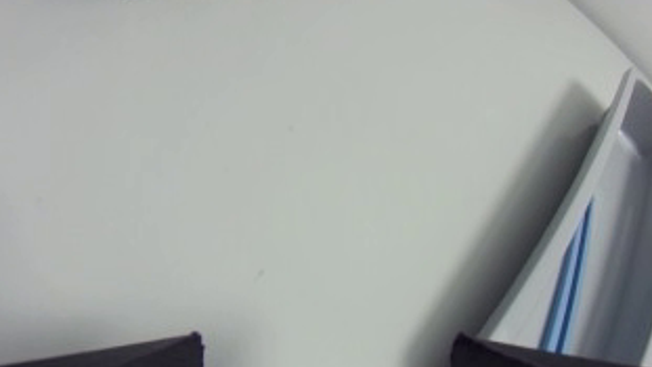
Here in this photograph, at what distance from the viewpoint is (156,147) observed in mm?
205

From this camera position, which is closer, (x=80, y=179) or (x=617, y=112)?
(x=80, y=179)

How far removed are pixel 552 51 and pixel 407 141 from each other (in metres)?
0.27

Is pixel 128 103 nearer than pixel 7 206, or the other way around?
pixel 7 206

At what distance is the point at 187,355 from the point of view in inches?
3.76

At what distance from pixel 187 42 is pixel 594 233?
287 mm

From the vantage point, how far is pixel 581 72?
1.434 ft

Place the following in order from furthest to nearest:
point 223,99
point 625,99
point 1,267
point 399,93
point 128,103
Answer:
point 625,99
point 399,93
point 223,99
point 128,103
point 1,267

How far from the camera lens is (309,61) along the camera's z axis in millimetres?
275

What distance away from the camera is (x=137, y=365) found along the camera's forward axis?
0.242 ft

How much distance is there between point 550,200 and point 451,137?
0.08 meters

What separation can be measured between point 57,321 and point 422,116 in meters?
0.23

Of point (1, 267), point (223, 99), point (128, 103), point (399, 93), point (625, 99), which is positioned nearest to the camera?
point (1, 267)

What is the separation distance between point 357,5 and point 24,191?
25.6 centimetres

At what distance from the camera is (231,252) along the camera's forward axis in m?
0.19

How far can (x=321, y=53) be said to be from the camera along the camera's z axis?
0.933ft

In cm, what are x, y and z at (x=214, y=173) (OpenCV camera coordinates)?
(-5.0, -0.5, 21.0)

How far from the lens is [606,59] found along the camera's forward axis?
0.50 m

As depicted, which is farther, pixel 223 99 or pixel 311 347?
pixel 223 99

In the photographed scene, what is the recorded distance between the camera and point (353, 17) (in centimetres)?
32.0

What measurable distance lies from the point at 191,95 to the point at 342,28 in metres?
0.12

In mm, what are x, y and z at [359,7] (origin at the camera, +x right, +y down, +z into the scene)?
(24, -129, 332)

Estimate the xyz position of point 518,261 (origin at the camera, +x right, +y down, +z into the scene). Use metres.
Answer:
(0.108, 0.042, 0.249)
